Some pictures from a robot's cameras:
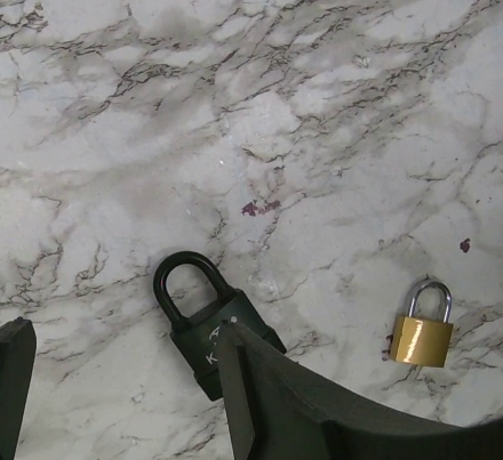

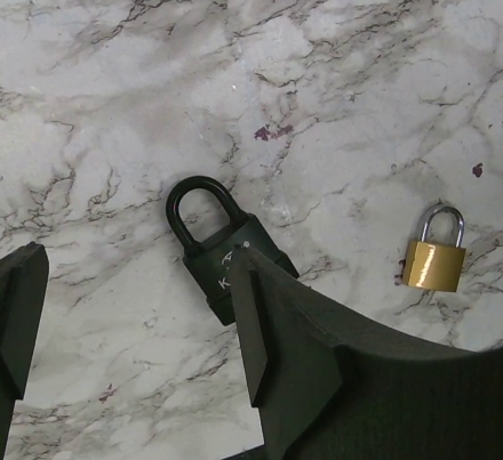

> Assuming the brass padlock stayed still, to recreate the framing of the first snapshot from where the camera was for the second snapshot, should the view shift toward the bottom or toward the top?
toward the top
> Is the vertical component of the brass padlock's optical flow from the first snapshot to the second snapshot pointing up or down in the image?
up
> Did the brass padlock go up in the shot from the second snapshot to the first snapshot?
no
